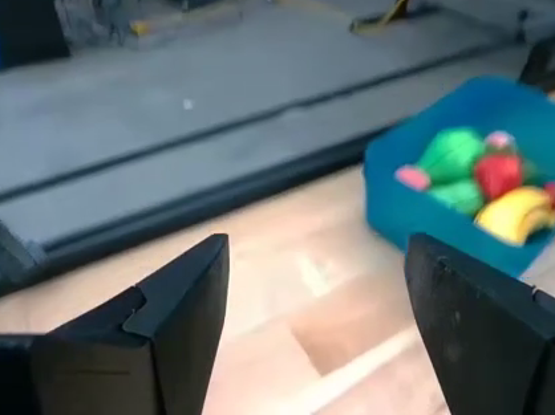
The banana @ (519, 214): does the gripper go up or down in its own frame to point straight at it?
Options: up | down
down
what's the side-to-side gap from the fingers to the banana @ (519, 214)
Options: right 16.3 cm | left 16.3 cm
right 16.3 cm
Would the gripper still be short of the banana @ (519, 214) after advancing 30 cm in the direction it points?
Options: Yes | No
No
